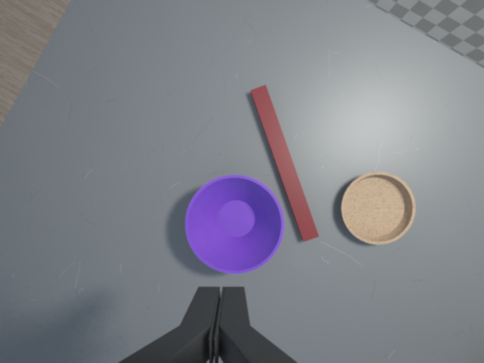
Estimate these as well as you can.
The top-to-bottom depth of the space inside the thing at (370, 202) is 0.009 metres.
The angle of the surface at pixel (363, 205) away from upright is 90 degrees.
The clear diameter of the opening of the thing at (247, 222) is 0.086 metres.
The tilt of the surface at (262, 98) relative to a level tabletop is 0 degrees.
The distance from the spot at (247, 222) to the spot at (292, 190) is 0.057 metres.
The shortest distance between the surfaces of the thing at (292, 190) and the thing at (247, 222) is 0.027 metres.
